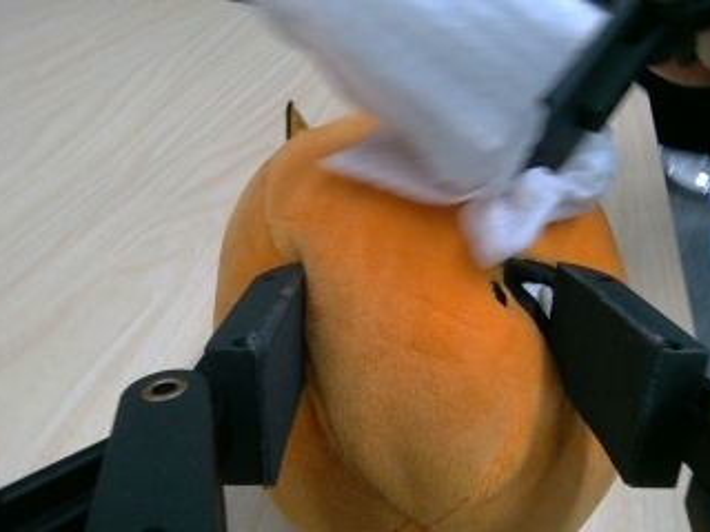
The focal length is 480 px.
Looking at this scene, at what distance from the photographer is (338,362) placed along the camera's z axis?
0.081m

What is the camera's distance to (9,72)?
344 mm

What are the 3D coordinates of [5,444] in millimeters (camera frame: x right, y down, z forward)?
(-114, 58, 165)

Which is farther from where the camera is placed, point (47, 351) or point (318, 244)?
point (47, 351)

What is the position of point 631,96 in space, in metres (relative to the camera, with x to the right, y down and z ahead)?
(0.223, -0.138, 0.373)

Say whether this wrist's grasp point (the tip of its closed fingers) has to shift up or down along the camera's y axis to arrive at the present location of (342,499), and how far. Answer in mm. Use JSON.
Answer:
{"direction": "down", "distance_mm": 31}

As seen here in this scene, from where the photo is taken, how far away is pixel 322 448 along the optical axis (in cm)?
8.2

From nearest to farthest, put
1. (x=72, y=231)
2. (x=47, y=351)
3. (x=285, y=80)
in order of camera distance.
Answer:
(x=47, y=351), (x=72, y=231), (x=285, y=80)

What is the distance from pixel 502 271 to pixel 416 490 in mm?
42

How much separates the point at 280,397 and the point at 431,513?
0.095 feet

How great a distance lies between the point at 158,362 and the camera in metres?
0.188

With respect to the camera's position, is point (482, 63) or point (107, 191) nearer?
point (482, 63)

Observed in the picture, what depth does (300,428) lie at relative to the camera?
0.086 metres

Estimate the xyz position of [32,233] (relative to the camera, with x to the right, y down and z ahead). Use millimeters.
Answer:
(-150, -15, 234)

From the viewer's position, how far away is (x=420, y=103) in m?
0.083

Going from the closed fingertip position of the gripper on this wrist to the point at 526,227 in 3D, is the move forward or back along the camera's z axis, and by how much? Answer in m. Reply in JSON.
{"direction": "back", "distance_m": 0.018}

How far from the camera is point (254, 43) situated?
15.73 inches

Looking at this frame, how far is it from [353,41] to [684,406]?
0.250ft

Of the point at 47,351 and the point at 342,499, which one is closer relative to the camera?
the point at 342,499

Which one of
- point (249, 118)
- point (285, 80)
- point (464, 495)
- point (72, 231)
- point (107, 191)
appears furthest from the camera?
point (285, 80)

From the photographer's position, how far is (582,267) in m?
0.088

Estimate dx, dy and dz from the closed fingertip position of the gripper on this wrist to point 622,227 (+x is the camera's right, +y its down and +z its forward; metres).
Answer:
(0.131, -0.029, 0.145)

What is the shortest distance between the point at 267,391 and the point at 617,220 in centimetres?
25.4

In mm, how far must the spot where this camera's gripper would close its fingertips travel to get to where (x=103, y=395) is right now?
131

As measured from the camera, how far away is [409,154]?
0.097 metres

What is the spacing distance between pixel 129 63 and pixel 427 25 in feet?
1.157

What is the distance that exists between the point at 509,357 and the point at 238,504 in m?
0.114
